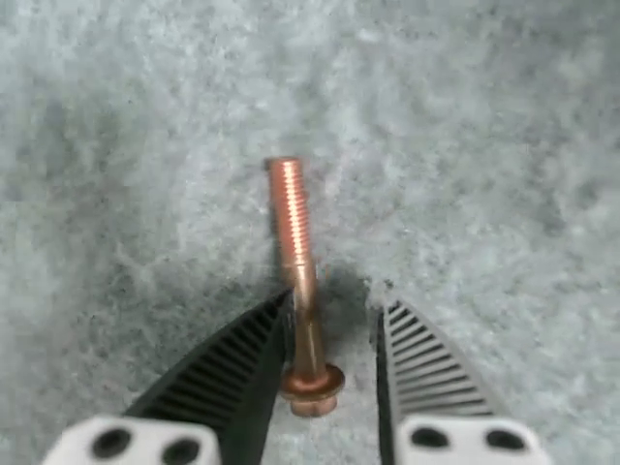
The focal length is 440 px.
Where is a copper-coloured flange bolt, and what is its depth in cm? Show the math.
Pixel: (313, 383)
Endpoints: (300, 162), (314, 416)
Span in pixels = sqrt((314 - 300)^2 + (416 - 162)^2) = 254 px
Actual span: about 7.4 cm
Distance = focal length * actual span / span in pixels = 440 * 7.4 / 254 = 12.8 cm
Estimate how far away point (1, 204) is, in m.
0.139
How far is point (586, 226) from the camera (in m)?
0.115
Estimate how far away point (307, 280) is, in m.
0.130
